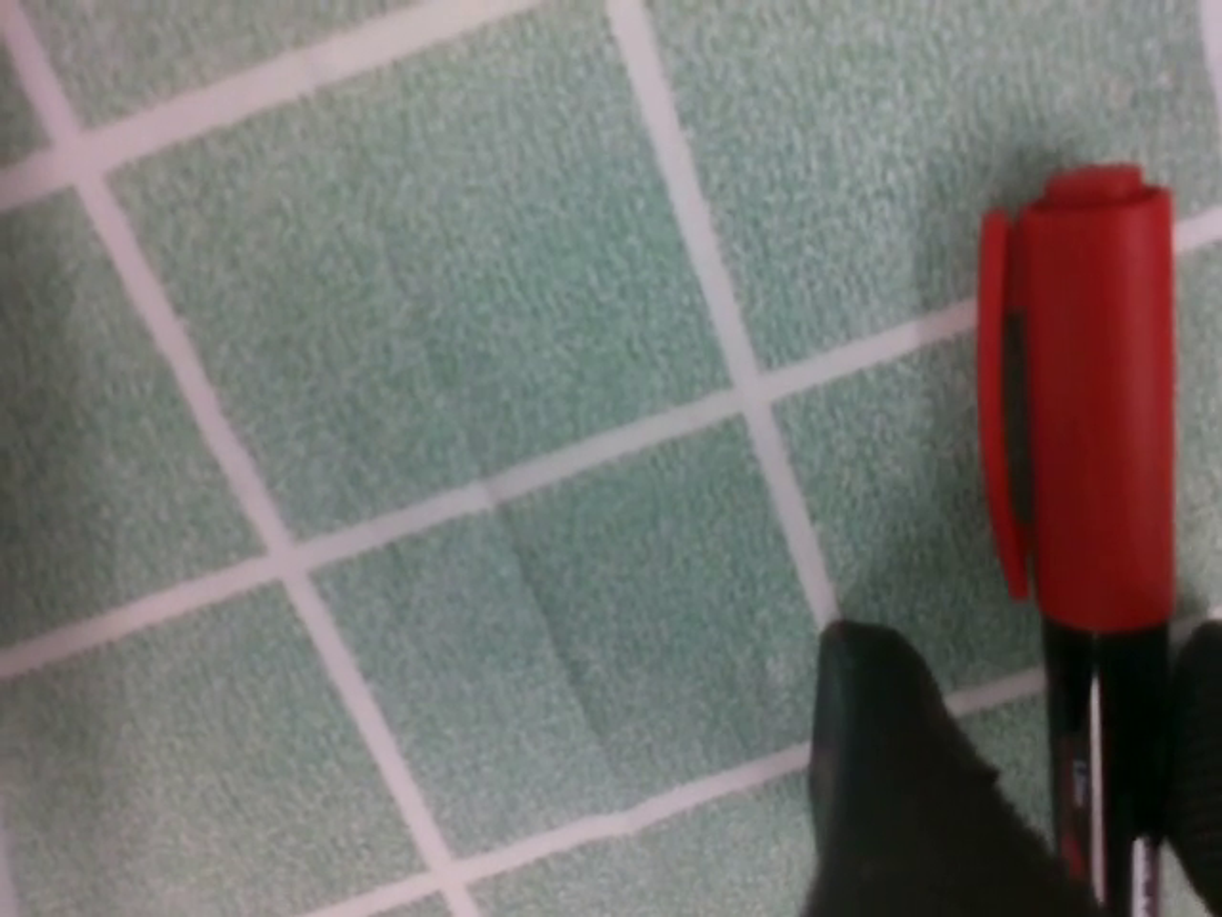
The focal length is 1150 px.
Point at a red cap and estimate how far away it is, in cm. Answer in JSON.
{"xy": [1083, 266], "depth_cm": 9.4}
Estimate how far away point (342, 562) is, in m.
0.111
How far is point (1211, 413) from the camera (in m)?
0.110
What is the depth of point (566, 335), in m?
0.105
